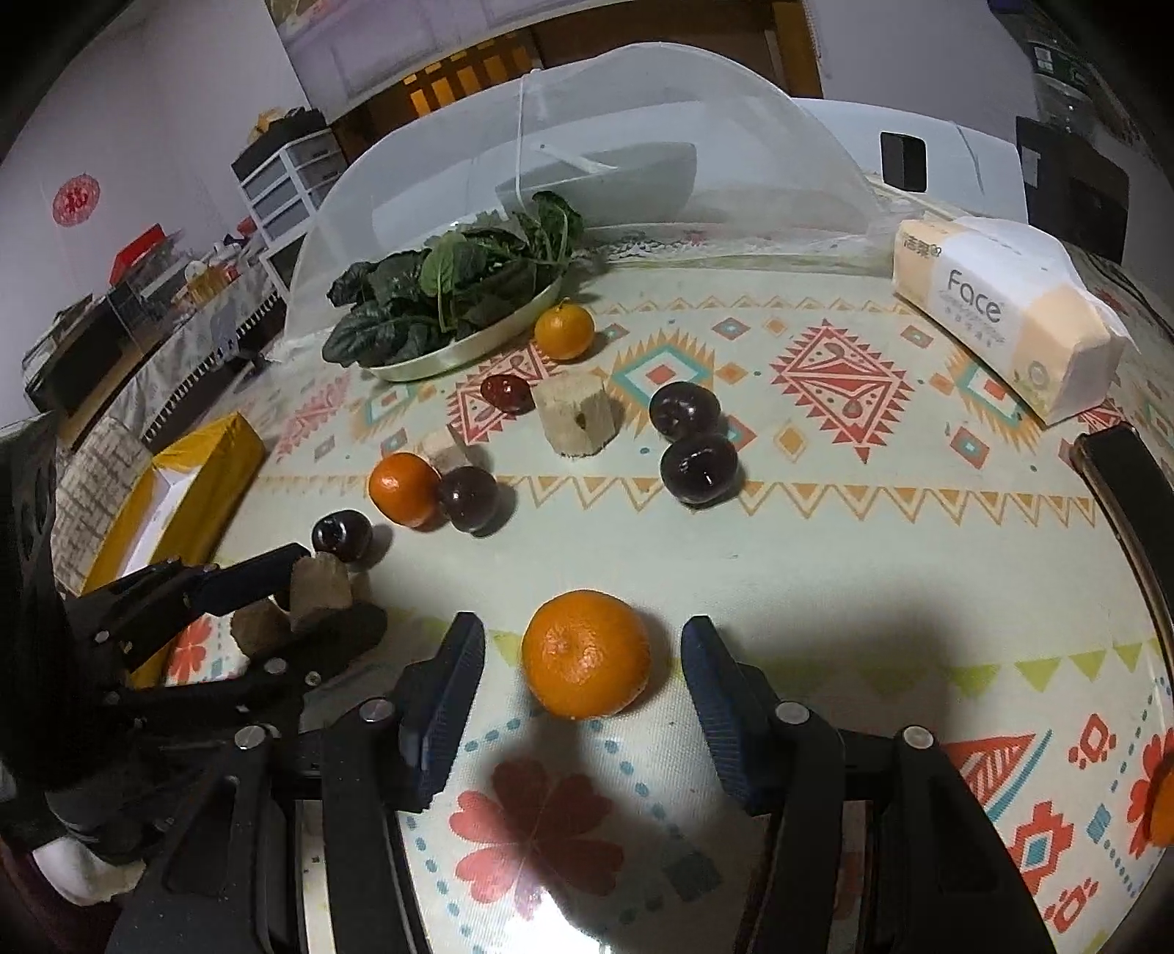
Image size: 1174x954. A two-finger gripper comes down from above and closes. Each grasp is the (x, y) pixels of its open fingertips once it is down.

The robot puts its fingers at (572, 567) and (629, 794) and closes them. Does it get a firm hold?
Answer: Yes

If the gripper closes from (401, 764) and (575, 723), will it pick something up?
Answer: No

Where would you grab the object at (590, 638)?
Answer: [[519, 729], [672, 611]]

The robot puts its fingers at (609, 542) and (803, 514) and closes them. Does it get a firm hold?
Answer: No

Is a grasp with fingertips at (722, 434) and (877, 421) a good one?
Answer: No

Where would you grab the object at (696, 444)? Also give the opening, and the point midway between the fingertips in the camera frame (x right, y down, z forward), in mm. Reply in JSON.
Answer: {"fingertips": [[610, 492], [790, 469]], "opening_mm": 69, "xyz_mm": [45, -10, 164]}

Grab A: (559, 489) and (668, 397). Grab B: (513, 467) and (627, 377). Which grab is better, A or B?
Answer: B

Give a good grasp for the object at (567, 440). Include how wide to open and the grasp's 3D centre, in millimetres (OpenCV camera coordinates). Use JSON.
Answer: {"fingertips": [[524, 440], [632, 401]], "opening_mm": 53, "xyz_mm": [-1, -39, 203]}

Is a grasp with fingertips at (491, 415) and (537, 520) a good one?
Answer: No

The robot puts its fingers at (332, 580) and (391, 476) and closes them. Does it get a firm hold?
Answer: No

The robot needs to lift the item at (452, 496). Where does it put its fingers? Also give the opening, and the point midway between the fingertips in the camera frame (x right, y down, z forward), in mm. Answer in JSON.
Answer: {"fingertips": [[417, 546], [478, 439]], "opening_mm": 62, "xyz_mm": [-58, -8, 196]}

